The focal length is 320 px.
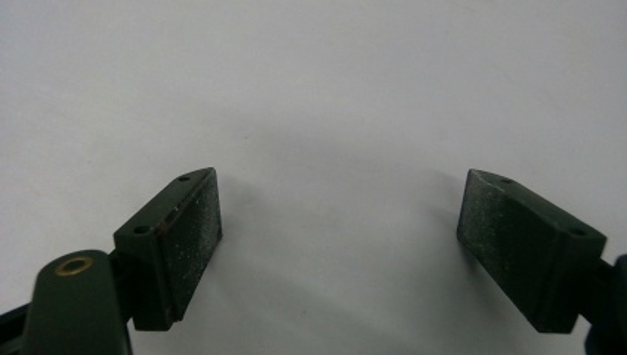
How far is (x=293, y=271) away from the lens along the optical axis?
0.13 metres

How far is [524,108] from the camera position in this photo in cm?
16.7

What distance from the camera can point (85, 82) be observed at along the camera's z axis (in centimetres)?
16.1

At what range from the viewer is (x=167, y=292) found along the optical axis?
0.07 metres

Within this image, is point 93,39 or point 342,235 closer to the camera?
point 342,235

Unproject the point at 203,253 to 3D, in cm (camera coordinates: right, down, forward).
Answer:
(-3.1, 2.2, 9.1)

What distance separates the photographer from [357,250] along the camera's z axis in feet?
0.44

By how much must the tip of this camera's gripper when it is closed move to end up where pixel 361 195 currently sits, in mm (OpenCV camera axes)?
(13, 2, 32)

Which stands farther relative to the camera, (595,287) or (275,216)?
(275,216)

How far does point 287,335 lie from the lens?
12.1cm

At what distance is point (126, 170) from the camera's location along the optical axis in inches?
5.67

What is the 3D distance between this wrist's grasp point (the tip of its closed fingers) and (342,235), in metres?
0.03

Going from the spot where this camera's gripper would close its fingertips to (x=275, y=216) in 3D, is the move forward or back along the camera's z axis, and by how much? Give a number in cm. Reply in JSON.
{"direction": "forward", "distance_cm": 2.7}

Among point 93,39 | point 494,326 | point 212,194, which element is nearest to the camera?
point 212,194

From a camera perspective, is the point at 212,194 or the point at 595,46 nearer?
the point at 212,194

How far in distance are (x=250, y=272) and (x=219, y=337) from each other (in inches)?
1.01

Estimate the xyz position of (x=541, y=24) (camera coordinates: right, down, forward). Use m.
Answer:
(0.137, -0.092, 0.191)

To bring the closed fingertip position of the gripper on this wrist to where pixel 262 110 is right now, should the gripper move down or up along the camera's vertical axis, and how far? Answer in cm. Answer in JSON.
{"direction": "up", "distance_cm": 4.0}

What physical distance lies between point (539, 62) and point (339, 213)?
0.15 meters

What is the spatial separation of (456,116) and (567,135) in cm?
5.7

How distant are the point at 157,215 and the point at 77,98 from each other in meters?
0.13

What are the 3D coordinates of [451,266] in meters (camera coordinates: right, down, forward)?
(0.058, 0.037, 0.133)

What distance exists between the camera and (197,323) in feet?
0.40

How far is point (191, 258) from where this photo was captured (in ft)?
0.27

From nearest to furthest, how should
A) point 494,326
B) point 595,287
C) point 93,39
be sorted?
point 595,287, point 494,326, point 93,39

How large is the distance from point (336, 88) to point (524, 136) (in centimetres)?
9.8
